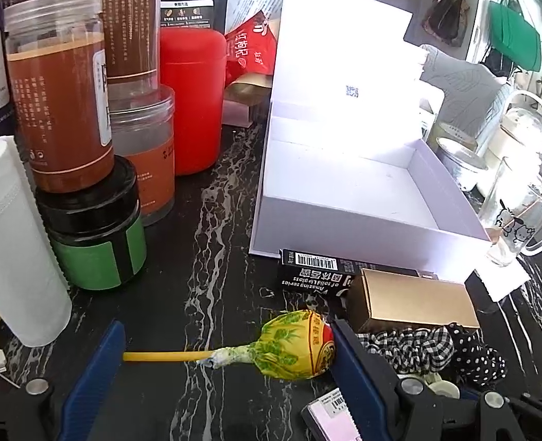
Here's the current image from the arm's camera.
### 0.59 m: is the red canister at [194, 99] farther than that from the camera?
No

### Quick one: the lollipop at [295, 350] or the black marble table at [223, 429], which is farther out from the camera? Answer in a sentence.
It would be the black marble table.

### Determine whether the black carton at [315, 271] or the white roll at [1, 238] is closer to the camera. Tell me briefly.
The white roll, I think.

### Compute the norm of the vector from the black carton at [315, 271] to the red canister at [194, 99]. Give it in m. Roughly is fine. Answer in a sentence.
That's roughly 0.19 m.

### Let me know the depth of the surface at [123, 393]. Give it in m. Roughly is fine. Tell me briefly.
Somewhere near 0.15 m.

### How far back from the lens is the surface at [43, 113], in m? Roughly is fine. Answer in a sentence.
Its depth is about 0.13 m.

